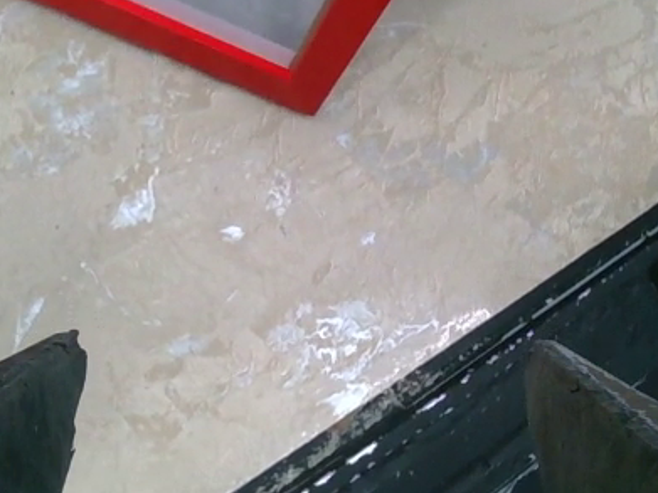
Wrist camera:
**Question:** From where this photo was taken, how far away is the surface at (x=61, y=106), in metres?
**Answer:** 0.340 metres

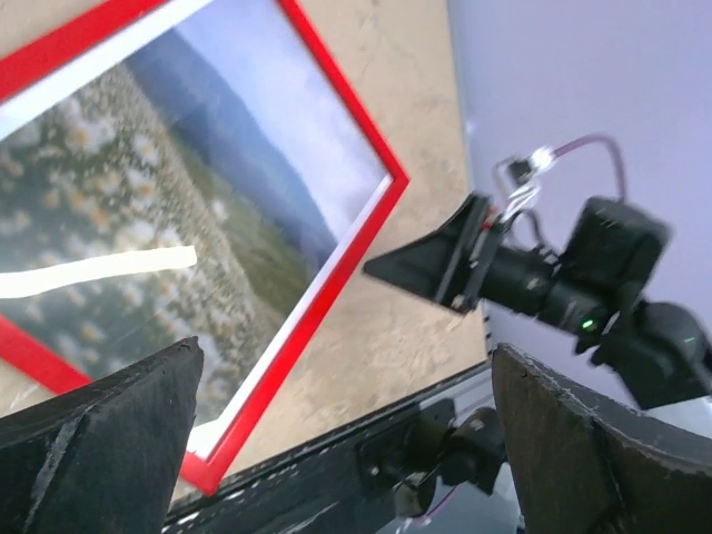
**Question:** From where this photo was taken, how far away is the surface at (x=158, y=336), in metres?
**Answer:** 0.408 metres

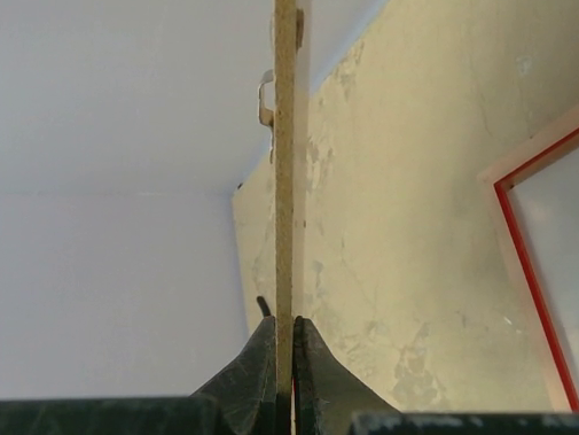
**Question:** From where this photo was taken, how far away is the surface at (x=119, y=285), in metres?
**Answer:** 0.975 metres

